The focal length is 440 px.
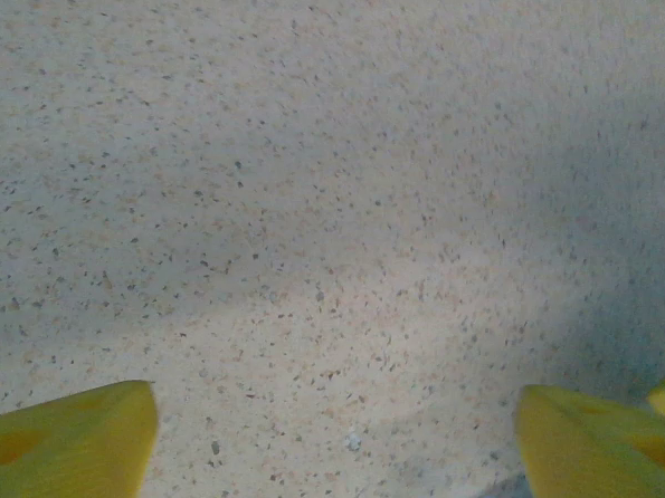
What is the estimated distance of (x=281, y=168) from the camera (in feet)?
0.79

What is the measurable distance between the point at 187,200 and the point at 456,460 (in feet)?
0.62

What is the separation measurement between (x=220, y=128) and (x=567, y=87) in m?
0.23

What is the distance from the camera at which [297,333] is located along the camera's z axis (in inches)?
8.57

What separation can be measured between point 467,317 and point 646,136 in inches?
7.51

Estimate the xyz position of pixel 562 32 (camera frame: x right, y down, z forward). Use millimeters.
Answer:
(165, -155, 309)

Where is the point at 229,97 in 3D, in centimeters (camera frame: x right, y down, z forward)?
(-5.9, -8.6, 24.7)

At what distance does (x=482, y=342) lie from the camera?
0.767 ft

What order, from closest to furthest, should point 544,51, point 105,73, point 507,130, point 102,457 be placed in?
point 102,457 → point 105,73 → point 507,130 → point 544,51

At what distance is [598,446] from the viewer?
71mm

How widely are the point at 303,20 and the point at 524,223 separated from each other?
0.607 feet

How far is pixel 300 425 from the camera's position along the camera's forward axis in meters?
0.21

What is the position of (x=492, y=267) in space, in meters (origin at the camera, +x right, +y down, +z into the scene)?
(0.091, 0.010, 0.247)

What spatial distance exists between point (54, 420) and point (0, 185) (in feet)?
0.62

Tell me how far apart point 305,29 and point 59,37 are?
0.14 metres

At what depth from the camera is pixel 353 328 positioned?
0.22 meters

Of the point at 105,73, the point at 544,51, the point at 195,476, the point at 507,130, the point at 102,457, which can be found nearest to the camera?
the point at 102,457

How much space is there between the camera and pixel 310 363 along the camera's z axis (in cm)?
21.5

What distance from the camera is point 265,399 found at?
206mm

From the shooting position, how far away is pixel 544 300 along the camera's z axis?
0.811 ft

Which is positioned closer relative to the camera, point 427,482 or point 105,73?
point 427,482

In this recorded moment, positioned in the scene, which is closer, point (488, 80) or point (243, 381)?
point (243, 381)

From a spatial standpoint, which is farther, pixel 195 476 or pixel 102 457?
pixel 195 476
